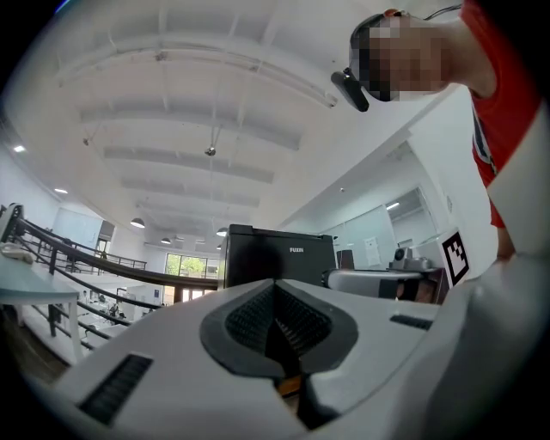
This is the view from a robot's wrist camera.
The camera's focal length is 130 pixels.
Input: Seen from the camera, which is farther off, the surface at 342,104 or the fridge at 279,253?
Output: That would be the surface at 342,104.
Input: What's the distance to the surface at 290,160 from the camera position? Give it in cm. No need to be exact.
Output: That's 308 centimetres.
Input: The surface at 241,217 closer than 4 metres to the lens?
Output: no
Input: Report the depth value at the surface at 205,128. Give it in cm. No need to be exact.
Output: That's 218 centimetres.
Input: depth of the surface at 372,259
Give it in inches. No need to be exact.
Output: Roughly 110 inches.
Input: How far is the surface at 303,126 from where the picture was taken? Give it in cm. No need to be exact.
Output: The camera is 240 centimetres from the surface at 303,126.
